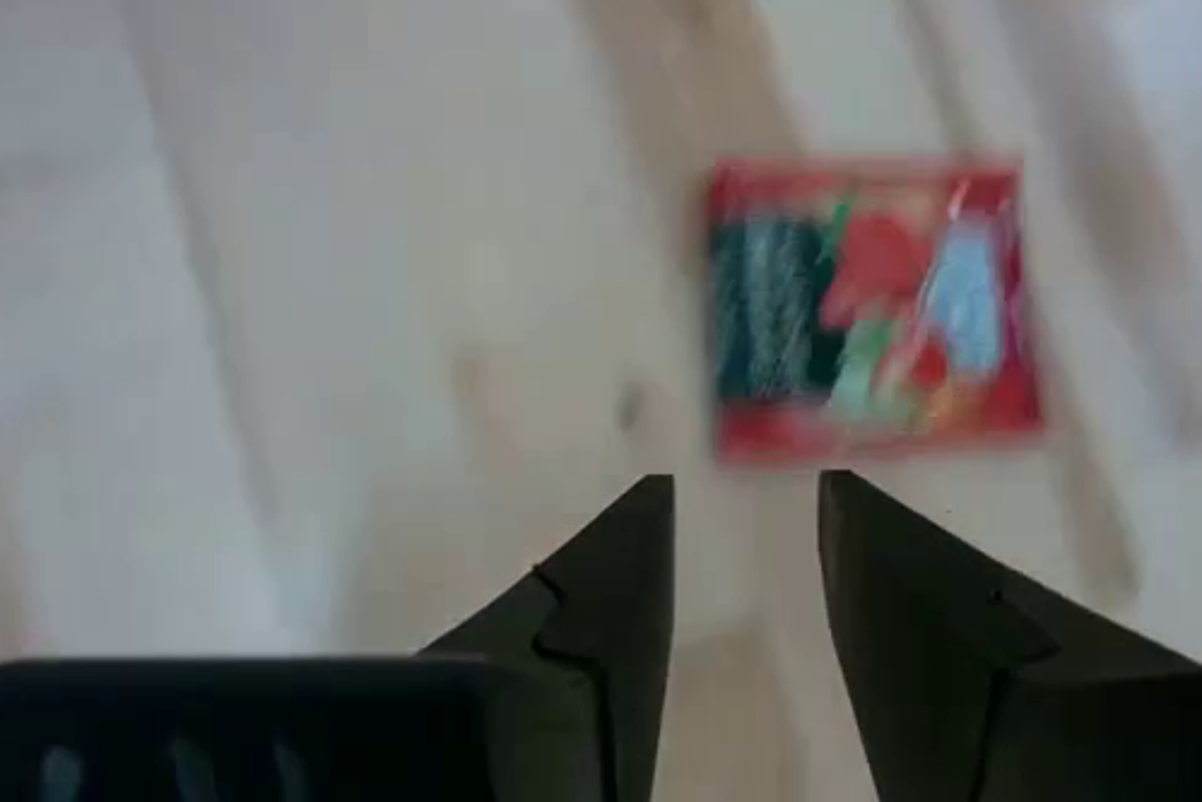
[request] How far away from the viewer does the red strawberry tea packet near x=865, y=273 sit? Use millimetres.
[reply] 171 millimetres
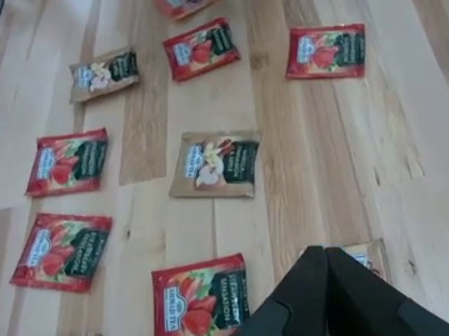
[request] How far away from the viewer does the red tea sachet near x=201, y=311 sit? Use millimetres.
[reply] 301 millimetres
